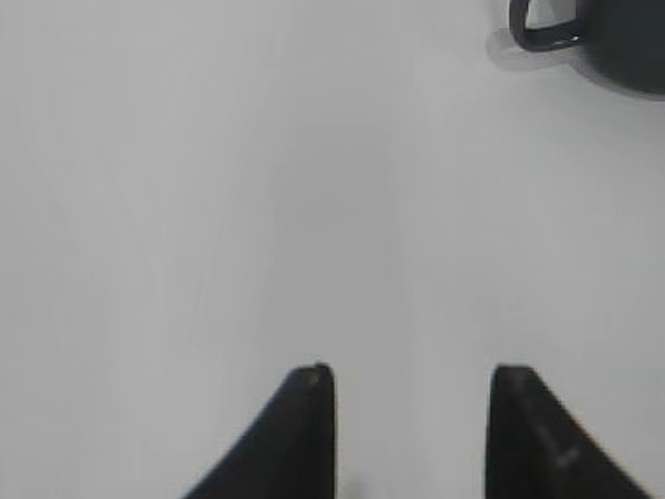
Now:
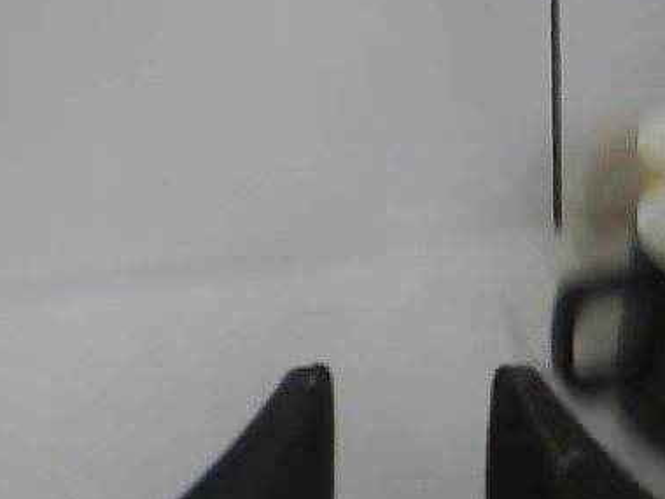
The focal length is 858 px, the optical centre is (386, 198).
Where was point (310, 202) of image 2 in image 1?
out of view
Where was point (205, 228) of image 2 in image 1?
out of view
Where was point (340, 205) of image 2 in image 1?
out of view
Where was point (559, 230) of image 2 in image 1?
out of view
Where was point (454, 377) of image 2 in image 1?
out of view
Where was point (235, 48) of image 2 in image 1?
out of view
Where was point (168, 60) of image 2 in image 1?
out of view
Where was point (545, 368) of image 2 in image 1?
out of view
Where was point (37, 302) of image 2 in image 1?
out of view
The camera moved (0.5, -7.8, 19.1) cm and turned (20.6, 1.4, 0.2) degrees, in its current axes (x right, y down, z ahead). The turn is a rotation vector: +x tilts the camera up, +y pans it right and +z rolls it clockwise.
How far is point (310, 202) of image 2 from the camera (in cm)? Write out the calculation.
In image 1: out of view, so can't triangulate
Depth ~ 45.2 cm
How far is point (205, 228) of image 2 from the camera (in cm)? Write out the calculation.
In image 1: out of view, so can't triangulate
Depth ~ 45.5 cm
